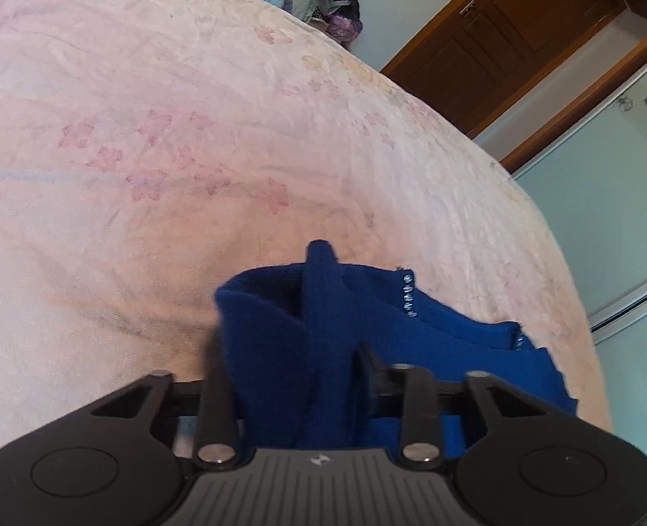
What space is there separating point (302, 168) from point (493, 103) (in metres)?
2.492

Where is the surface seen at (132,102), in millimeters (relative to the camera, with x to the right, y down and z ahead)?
(-115, -97, 171)

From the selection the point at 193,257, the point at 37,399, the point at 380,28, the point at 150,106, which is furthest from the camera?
the point at 380,28

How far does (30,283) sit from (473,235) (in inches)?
16.07

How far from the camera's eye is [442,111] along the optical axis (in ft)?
7.213

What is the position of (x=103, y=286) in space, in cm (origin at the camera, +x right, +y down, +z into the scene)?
(-8.8, 0.9, 11.9)

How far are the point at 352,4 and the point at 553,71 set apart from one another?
1512 millimetres

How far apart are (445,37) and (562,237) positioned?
1.513 metres

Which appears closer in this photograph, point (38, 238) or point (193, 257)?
point (38, 238)

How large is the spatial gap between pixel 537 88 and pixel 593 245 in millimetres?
1685

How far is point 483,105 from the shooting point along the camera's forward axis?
2124 mm

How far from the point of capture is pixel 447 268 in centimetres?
29.9

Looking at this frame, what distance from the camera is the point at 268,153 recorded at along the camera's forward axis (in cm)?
22.4

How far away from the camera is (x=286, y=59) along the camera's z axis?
32.5cm

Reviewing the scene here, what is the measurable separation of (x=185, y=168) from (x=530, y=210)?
0.731m

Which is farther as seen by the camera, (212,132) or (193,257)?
(212,132)

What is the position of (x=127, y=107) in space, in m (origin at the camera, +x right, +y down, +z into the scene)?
(-0.115, -0.092, 0.166)

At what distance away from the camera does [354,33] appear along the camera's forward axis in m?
1.595

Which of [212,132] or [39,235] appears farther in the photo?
[212,132]

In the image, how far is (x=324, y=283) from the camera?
147 mm

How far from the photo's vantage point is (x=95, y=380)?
10.1 centimetres

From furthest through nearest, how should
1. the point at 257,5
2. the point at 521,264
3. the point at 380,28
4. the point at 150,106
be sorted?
the point at 380,28 → the point at 521,264 → the point at 257,5 → the point at 150,106

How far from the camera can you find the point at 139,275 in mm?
132
